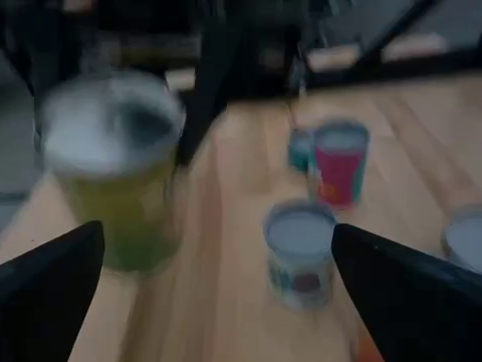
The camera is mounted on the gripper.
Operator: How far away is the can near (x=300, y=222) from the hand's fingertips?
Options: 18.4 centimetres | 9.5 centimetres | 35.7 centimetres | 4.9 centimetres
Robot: 18.4 centimetres
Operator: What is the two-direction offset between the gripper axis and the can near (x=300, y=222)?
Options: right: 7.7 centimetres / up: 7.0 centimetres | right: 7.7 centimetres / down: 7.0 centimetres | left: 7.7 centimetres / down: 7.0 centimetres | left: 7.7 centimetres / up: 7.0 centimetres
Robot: right: 7.7 centimetres / down: 7.0 centimetres
